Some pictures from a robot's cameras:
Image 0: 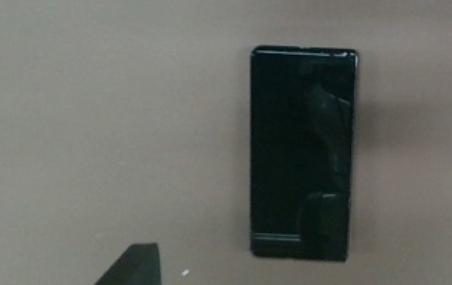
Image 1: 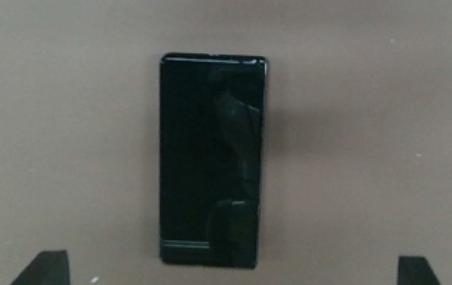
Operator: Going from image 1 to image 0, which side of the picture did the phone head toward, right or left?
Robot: Right
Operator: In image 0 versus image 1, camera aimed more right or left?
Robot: Left
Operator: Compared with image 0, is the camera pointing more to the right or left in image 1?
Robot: Right
